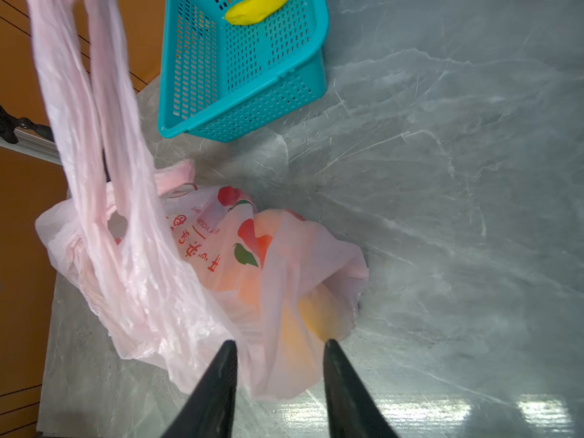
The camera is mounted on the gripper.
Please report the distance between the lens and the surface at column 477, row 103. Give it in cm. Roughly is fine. The surface at column 477, row 103 sits about 26 centimetres away.
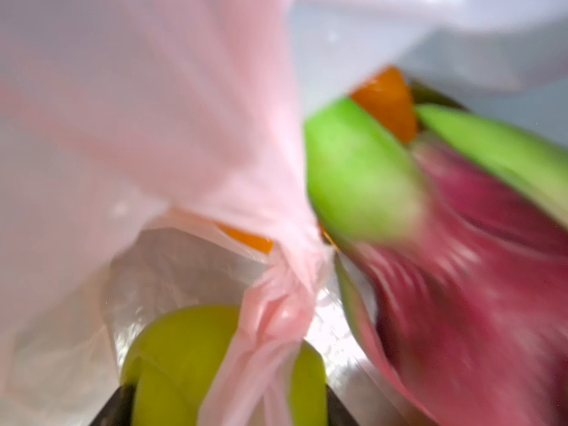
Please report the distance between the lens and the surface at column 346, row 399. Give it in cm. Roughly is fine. The surface at column 346, row 399 sits about 15 centimetres away.
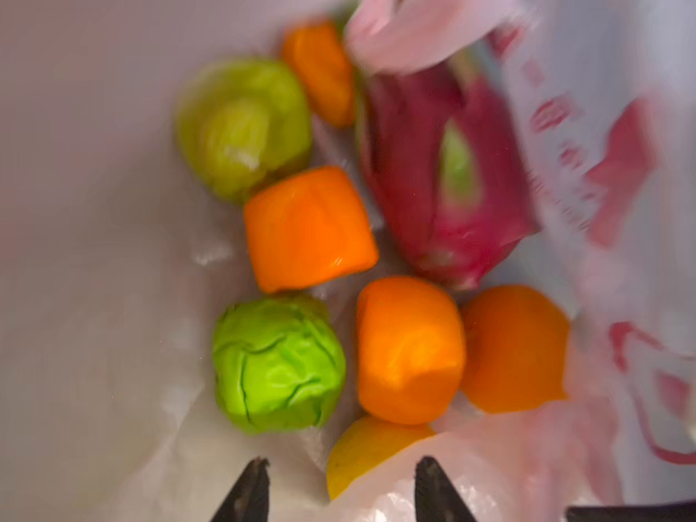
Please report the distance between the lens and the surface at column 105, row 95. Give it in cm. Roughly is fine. The surface at column 105, row 95 sits about 22 centimetres away.
